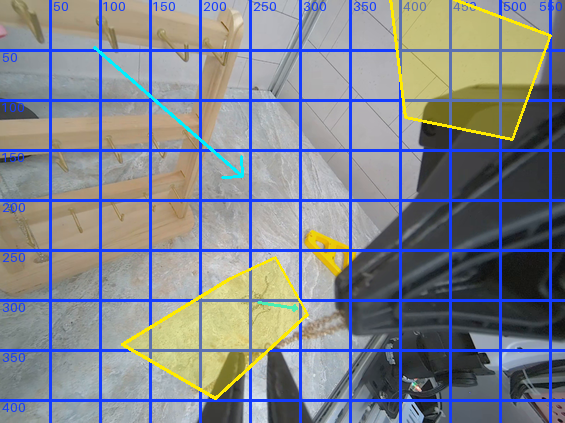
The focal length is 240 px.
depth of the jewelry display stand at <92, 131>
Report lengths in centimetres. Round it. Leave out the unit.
19
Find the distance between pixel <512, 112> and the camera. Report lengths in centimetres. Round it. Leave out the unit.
8
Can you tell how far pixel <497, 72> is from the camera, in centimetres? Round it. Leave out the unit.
53
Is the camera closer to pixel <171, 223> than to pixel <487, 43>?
Yes.
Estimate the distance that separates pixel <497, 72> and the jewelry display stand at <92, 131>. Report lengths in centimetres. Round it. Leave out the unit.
70
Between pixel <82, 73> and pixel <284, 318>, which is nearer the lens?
pixel <284, 318>
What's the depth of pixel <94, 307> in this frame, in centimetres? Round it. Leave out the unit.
26
